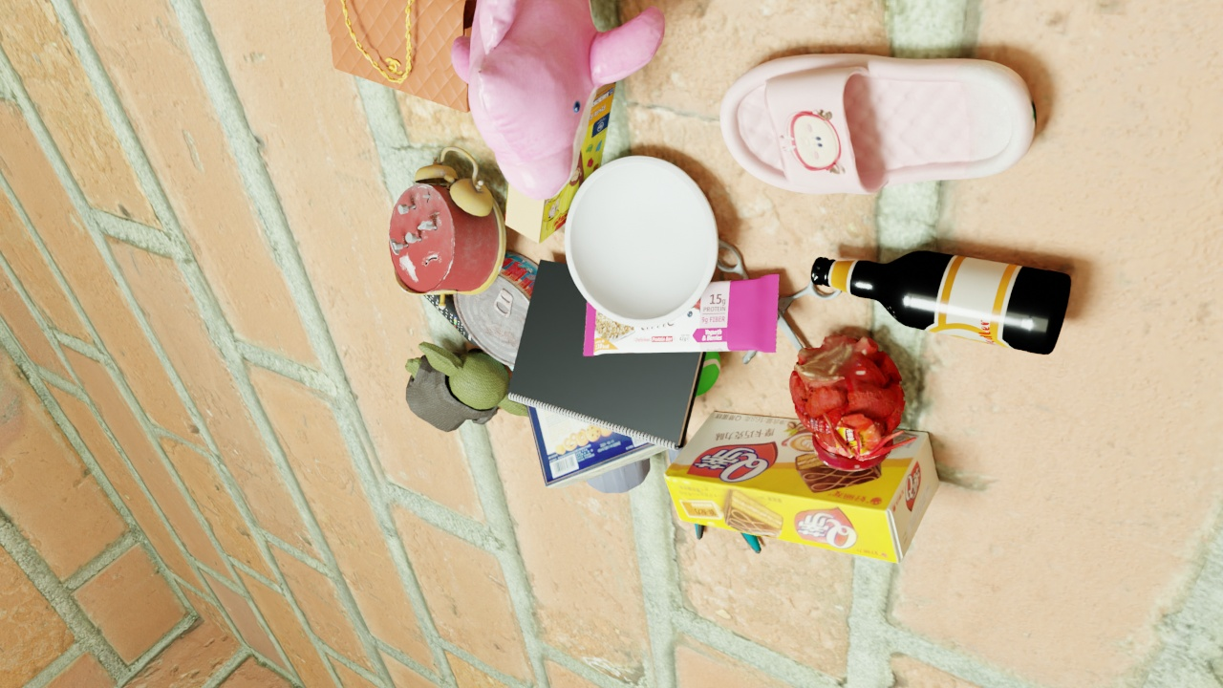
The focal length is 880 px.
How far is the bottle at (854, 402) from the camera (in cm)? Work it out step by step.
Edges: (845, 335), (845, 470)
Physical size ≈ 11.5 cm
Apparent size = 470 - 335 = 135 px
Distance = focal length * physical size / apparent size = 880 * 11.5 / 135 = 75.0 cm
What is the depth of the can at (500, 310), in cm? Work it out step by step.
Edges: (518, 253), (493, 358)
Physical size ≈ 12.0 cm
Apparent size = sqrt((518 - 493)^2 + (358 - 253)^2) = 108 px
Distance = focal length * physical size / apparent size = 880 * 12.0 / 108 = 97.8 cm
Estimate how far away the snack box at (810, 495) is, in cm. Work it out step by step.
Edges: (666, 470), (933, 496)
Physical size ≈ 25.3 cm
Apparent size = sqrt((933 - 666)^2 + (496 - 470)^2) = 268 px
Distance = focal length * physical size / apparent size = 880 * 25.3 / 268 = 83.1 cm
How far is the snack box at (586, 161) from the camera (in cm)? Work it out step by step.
Edges: (612, 105), (505, 222)
Physical size ≈ 13.9 cm
Apparent size = sqrt((612 - 505)^2 + (222 - 105)^2) = 159 px
Distance = focal length * physical size / apparent size = 880 * 13.9 / 159 = 76.9 cm
